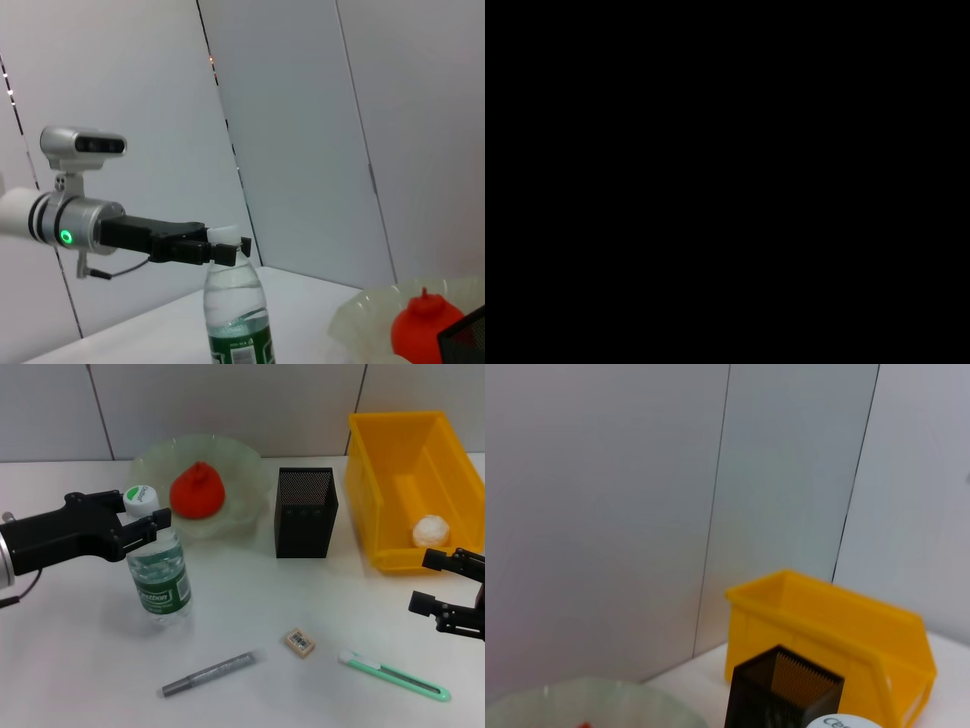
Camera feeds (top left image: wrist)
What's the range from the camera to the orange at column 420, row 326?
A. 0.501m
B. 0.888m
A
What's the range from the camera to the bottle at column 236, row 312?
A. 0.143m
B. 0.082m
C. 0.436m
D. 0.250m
C
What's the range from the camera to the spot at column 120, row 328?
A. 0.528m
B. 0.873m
B
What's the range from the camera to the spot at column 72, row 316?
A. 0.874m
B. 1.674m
A
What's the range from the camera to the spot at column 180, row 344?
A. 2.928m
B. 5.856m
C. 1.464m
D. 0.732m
D
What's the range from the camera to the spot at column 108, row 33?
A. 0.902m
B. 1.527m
A
